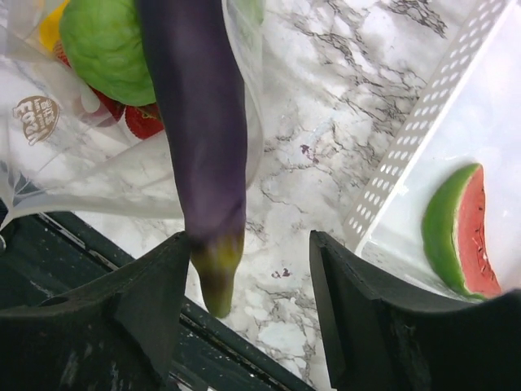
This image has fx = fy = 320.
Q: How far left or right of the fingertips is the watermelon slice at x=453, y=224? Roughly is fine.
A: right 18 cm
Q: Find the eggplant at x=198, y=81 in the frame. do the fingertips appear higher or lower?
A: lower
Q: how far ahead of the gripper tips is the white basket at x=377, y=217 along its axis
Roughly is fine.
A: 7 cm
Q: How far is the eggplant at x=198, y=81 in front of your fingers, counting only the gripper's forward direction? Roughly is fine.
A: 6 cm
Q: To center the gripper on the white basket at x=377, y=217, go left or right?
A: right
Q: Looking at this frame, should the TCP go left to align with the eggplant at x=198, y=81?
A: yep
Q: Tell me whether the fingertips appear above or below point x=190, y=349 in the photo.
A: above
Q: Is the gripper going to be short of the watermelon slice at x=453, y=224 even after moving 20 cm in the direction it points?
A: nope
